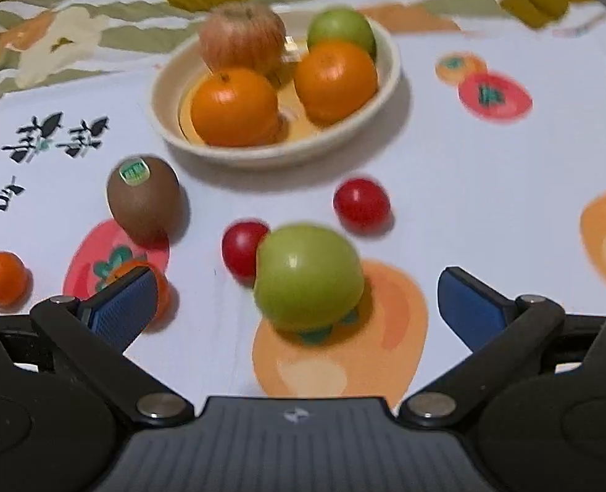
1. I want to know how far the spot at column 373, row 86 is from the spot at column 377, row 317. [mm] Leave out the unit.
160
2. The spot at column 443, row 183 and the spot at column 456, row 291: which of them is farther from the lens?
spot at column 443, row 183
3. Please tell me the depth of the spot at column 377, row 317 as seen from the camera. [mm] Leave out the unit.
244
4. Looking at this photo, what's the depth of the spot at column 511, row 231 in mm? Leave out the unit.
258
5. Work out which of the spot at column 373, row 86 and the spot at column 192, row 72 is closer to the camera.
spot at column 373, row 86
